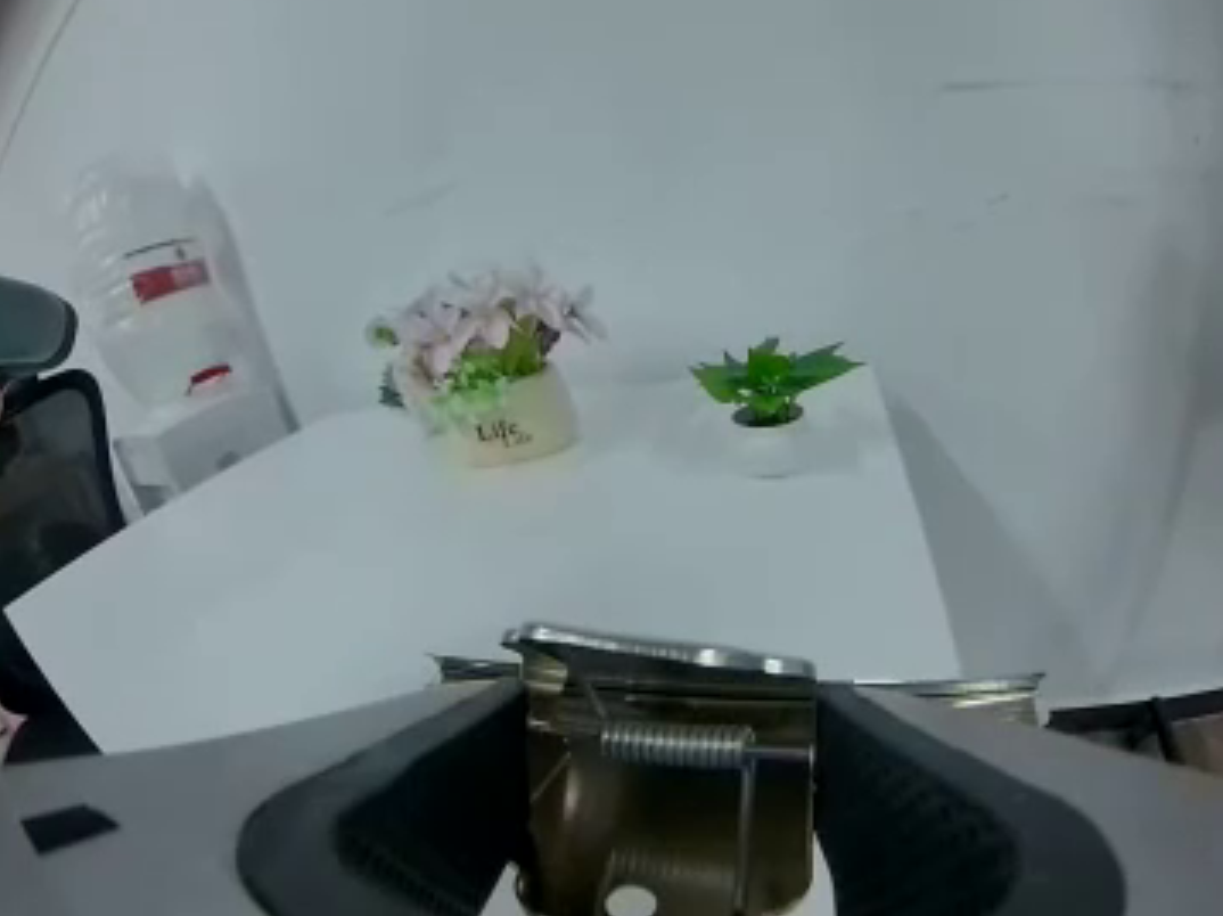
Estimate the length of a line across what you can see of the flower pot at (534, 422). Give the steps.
True size ≈ 13.2 cm
Opposite edges: (448, 451), (572, 401)
Apparent size = √((572 − 448)² + (451 − 401)²) = 134 px
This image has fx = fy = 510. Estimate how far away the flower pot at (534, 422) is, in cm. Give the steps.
Depth = focal length × true size / apparent size = 510 × 13.2 / 134 = 50.2 cm
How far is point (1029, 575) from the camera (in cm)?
66.7
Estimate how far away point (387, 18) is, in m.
0.597
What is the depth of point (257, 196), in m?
0.778
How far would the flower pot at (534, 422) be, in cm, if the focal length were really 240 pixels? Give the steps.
Depth = focal length × true size / apparent size = 240 × 13.2 / 134 = 23.6 cm
